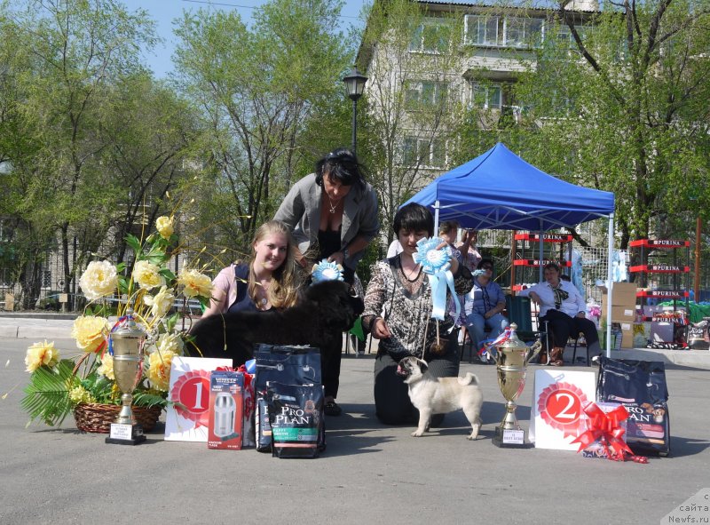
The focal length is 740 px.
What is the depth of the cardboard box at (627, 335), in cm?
1231.2
